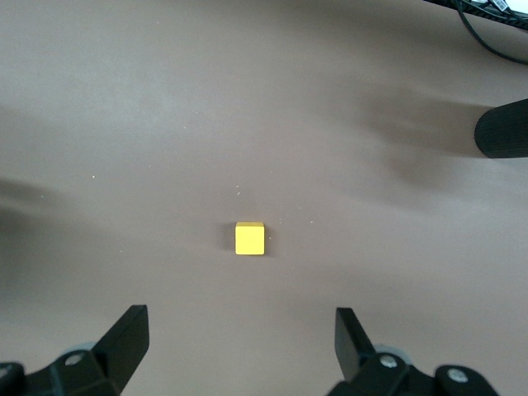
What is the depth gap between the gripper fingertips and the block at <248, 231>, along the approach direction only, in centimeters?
38.5 cm.
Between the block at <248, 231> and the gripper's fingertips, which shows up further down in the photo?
The gripper's fingertips.
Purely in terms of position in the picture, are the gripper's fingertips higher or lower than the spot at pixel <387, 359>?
Higher.
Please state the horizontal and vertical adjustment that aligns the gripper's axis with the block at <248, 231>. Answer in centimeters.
Left 1.5 cm, down 4.0 cm.
